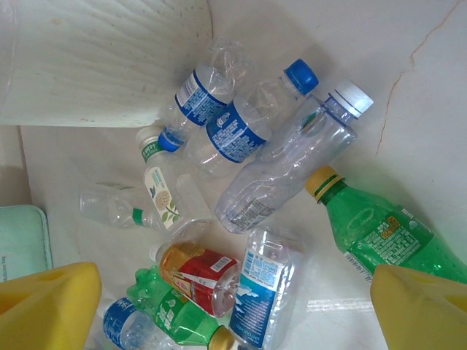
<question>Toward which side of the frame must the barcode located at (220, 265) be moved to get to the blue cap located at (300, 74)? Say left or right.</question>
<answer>right</answer>
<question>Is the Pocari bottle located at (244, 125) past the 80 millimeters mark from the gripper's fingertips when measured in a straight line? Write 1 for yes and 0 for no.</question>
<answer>1</answer>
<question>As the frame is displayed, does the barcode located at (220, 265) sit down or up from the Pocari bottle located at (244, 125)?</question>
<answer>down</answer>
